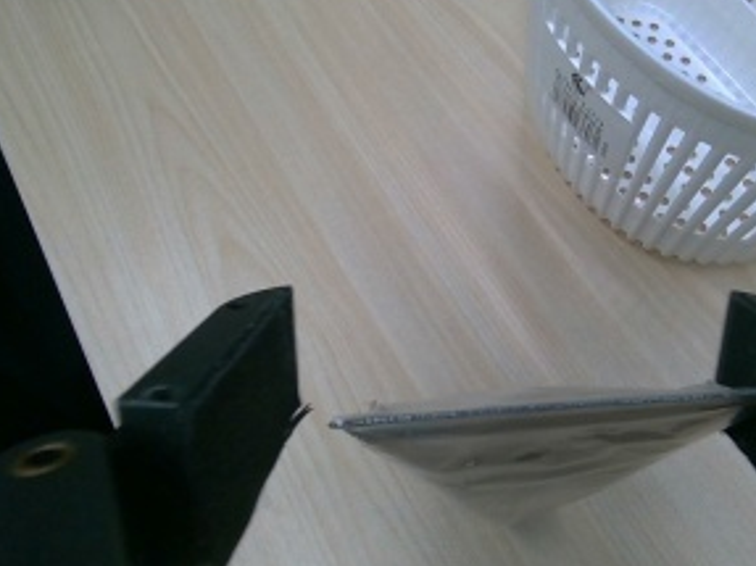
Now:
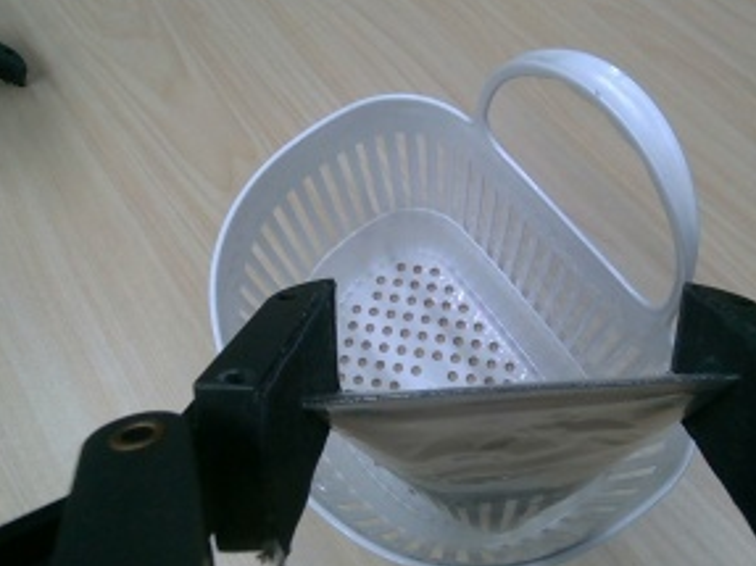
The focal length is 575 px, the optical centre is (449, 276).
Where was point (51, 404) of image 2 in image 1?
[271, 116]
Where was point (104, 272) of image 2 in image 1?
[315, 7]
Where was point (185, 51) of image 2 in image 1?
out of view
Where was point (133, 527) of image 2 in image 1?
on the gripper
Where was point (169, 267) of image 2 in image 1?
[380, 7]
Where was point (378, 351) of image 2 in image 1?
hidden
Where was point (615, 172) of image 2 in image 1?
out of view
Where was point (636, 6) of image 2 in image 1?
out of view
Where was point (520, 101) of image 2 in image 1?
out of view
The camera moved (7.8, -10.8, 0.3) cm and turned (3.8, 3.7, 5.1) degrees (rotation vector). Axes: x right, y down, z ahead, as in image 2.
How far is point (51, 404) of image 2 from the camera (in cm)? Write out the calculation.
Same point in image 1: (271, 116)
Lens distortion: small
With the camera's turn undone = (271, 116) rotated by (-3.8, -3.7, -5.1) degrees = (220, 171)
Disparity in y = 171 - 404 = -233 px
Pixels from centre = 171 - 276 = -105 px
Depth = (focal length * move down - pixels from centre * move ahead) / disparity = (575 * (-10.8) - (-105) * 0.3) / (-233) = (-6210 - (-31.5)) / (-233) = -6178.5 / (-233) = 26.5 cm
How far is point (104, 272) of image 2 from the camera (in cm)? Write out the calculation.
Same point in image 1: (315, 7)
Lens distortion: small
With the camera's turn undone = (315, 7) rotated by (-3.8, -3.7, -5.1) degrees = (258, 62)
Disparity in y = 62 - 272 = -210 px
Pixels from centre = 62 - 276 = -214 px
Depth = (focal length * move down - pixels from centre * move ahead) / disparity = (575 * (-10.8) - (-214) * 0.3) / (-210) = (-6210 - (-64.2)) / (-210) = -6145.8 / (-210) = 29.3 cm
